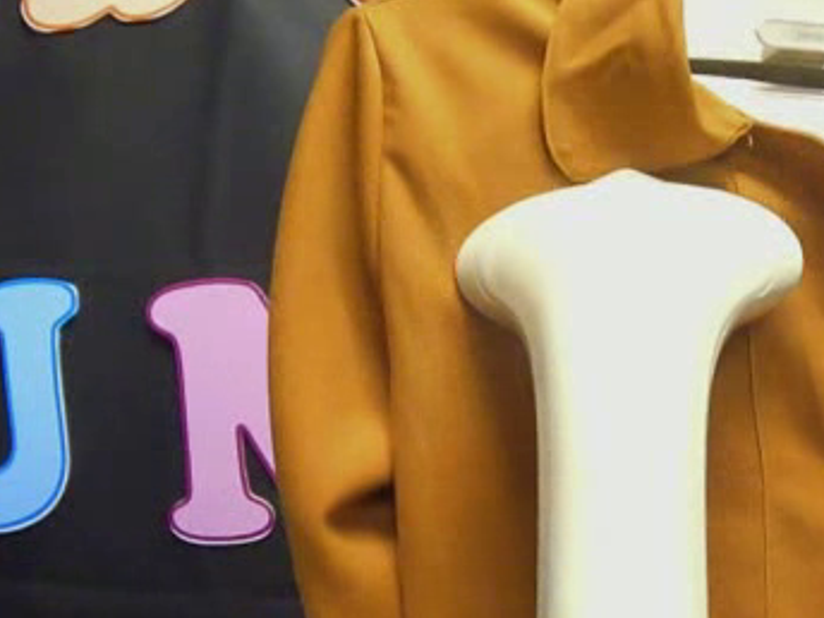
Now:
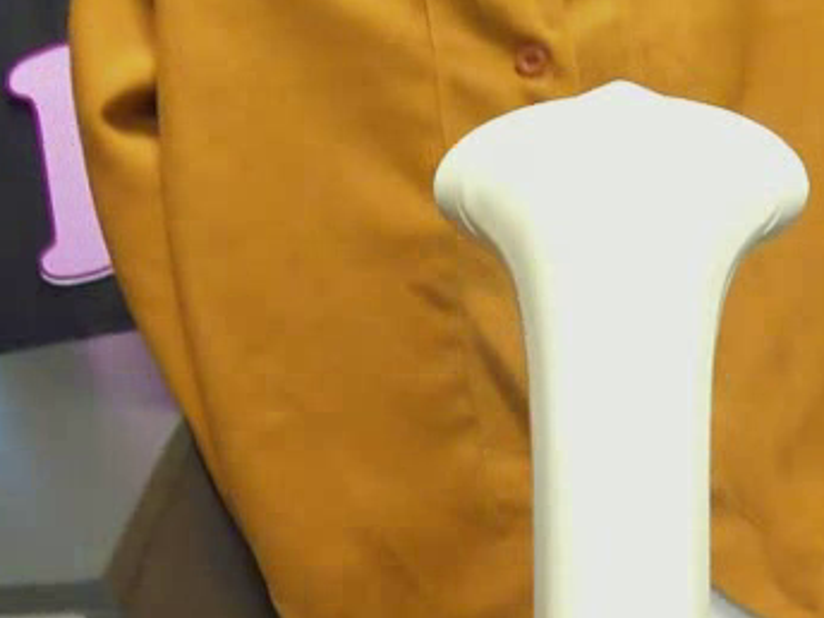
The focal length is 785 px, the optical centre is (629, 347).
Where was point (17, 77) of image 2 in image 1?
[160, 309]
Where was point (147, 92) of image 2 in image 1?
[382, 481]
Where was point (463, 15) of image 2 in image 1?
[801, 424]
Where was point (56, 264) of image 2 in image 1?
[191, 521]
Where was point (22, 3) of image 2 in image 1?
[170, 223]
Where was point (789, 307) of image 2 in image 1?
out of view
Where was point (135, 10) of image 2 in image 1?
[361, 352]
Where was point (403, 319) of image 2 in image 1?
out of view
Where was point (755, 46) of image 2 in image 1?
out of view
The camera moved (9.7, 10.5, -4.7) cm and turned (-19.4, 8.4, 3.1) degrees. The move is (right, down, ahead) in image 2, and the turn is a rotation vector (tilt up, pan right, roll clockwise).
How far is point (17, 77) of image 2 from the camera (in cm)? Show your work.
Match in image 1: (160, 309)
Lens distortion: too large to triangulate
Depth by eye ≈ 61.7 cm
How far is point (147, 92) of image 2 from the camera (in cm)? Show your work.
Match in image 1: (382, 481)
Lens distortion: too large to triangulate
Depth by eye ≈ 29.8 cm
